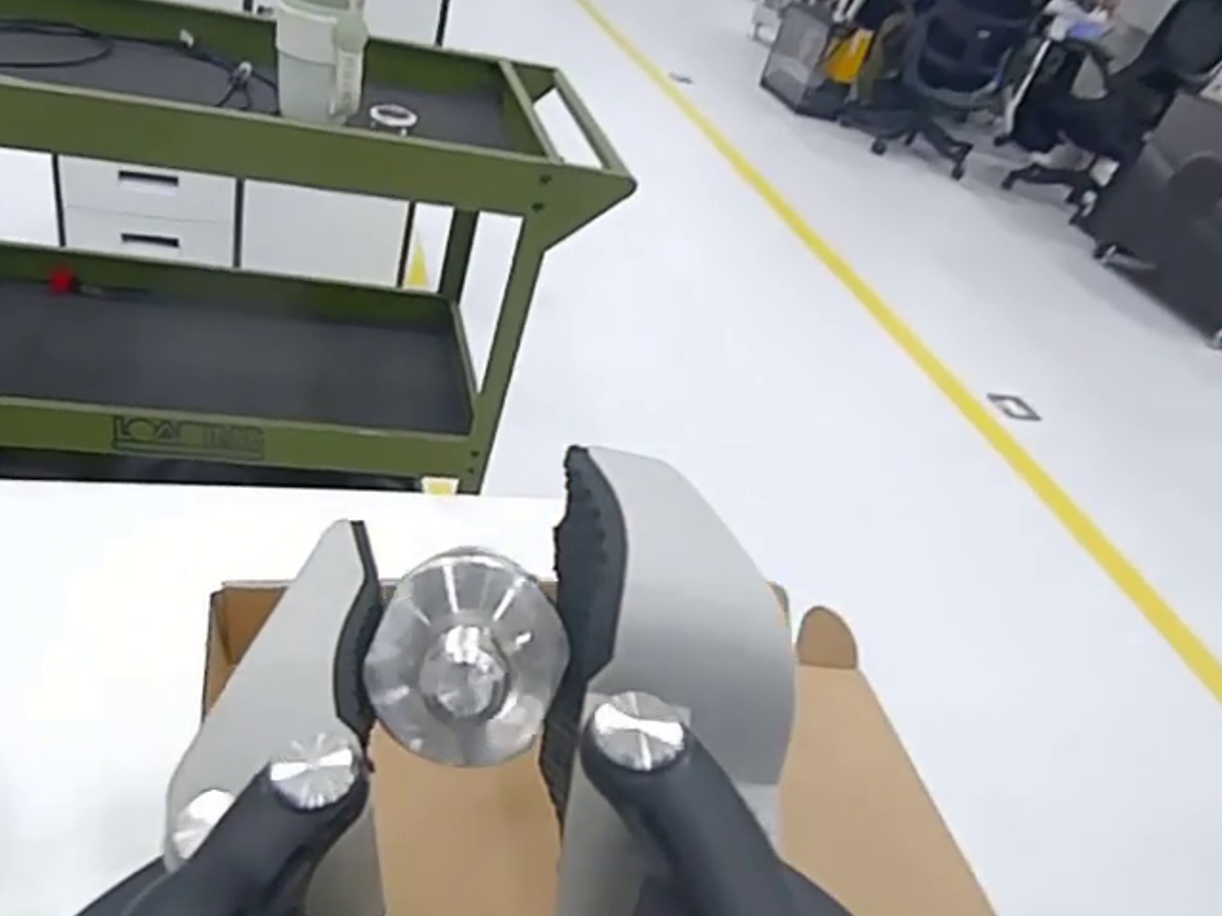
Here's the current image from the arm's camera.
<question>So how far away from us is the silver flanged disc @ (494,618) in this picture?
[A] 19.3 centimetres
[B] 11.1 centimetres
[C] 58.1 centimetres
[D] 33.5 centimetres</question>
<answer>B</answer>
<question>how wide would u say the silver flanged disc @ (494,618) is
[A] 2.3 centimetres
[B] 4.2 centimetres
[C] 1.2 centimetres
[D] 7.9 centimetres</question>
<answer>A</answer>
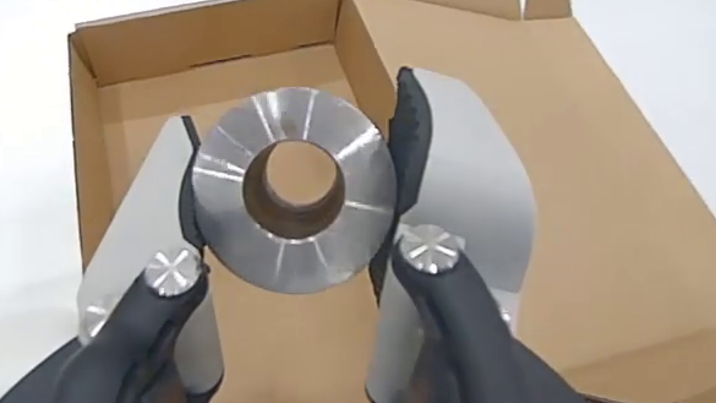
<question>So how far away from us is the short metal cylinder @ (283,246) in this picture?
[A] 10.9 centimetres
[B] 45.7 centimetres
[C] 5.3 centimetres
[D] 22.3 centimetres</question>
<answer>A</answer>
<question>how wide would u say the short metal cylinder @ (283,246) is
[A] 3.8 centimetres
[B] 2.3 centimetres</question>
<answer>A</answer>
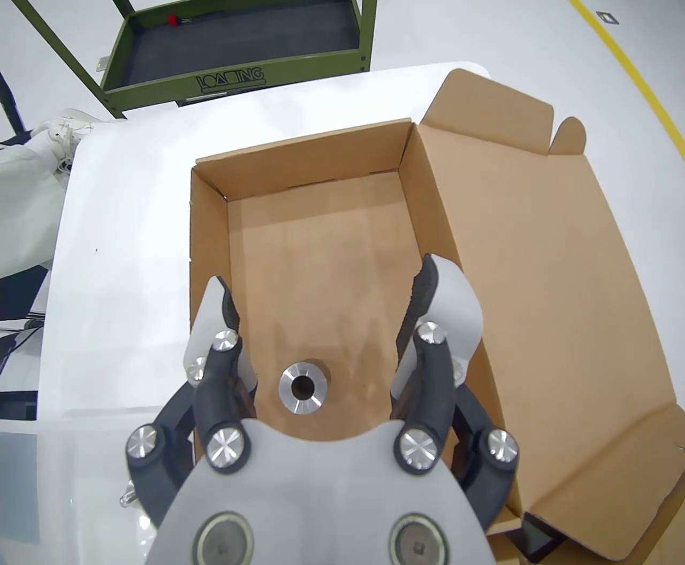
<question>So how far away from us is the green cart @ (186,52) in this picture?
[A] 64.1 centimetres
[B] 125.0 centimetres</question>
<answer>A</answer>
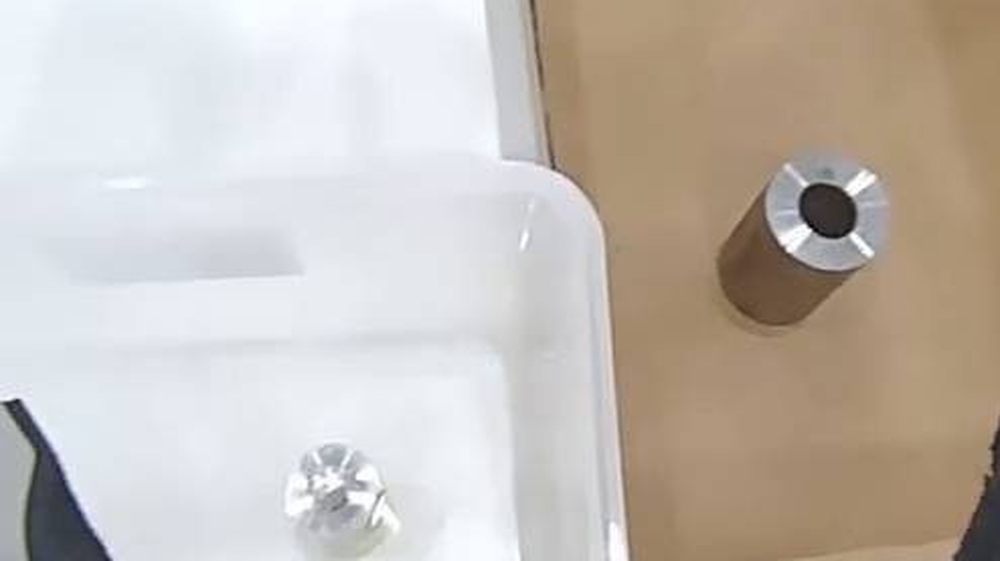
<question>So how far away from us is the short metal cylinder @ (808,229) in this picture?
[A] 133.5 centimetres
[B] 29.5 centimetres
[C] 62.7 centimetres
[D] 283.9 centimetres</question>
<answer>B</answer>
